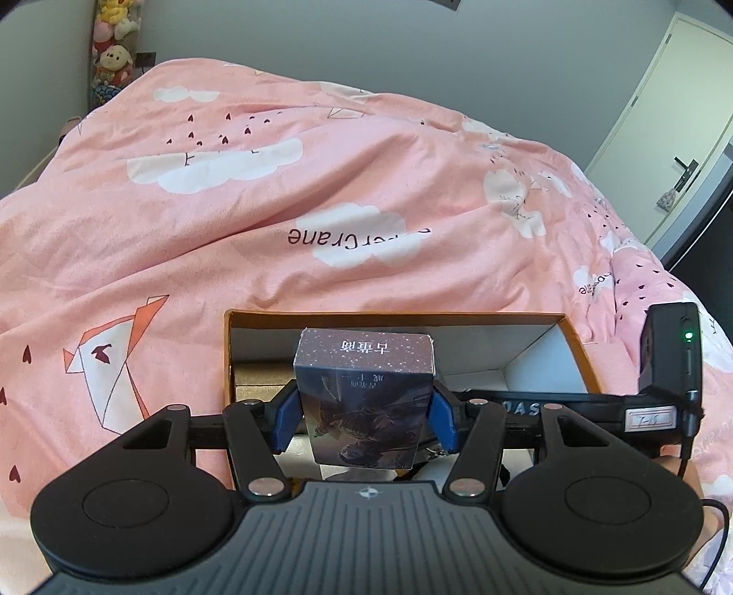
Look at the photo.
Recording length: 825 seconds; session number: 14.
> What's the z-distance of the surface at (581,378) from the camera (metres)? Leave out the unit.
0.3
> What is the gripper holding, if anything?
It is holding a small dark box between its two fingers.
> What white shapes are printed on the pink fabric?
White clouds are printed on the pink fabric.
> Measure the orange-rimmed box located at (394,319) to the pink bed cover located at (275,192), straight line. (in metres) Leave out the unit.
0.2
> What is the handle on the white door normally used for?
It is used to open and close the door.
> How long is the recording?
The recording is 825 seconds long.
